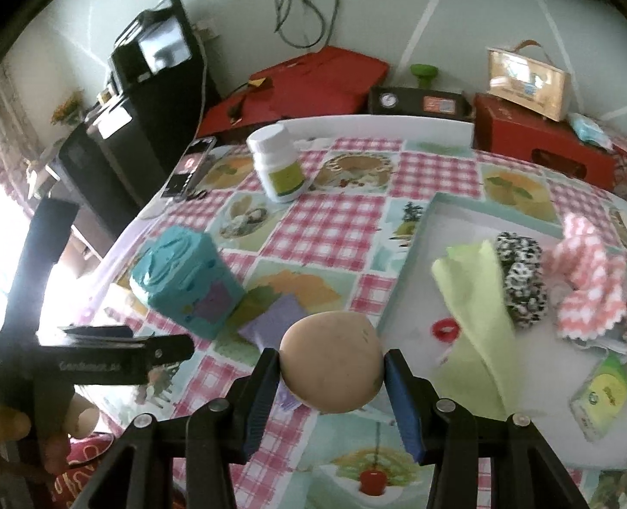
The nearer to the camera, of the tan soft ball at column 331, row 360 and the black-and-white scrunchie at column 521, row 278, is the tan soft ball.
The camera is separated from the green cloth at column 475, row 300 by 16.9 cm.
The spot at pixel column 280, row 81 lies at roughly 48.6 cm from the camera.
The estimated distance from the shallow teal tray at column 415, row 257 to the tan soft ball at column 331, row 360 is 16.8 cm.
